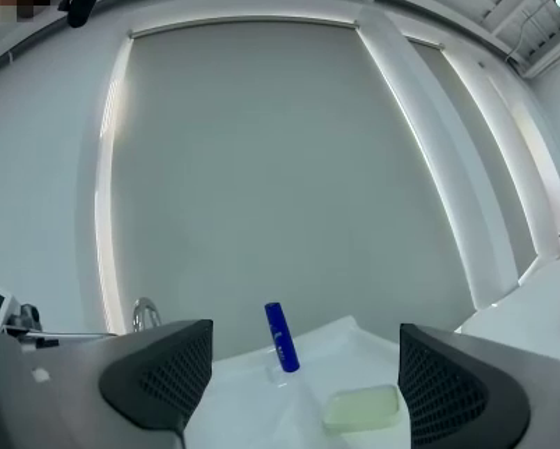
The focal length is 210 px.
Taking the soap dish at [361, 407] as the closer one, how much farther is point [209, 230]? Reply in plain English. About 0.485 m.
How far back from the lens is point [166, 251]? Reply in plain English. Roughly 0.705 m from the viewpoint.
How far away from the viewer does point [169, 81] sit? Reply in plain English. I'd estimate 0.870 m.
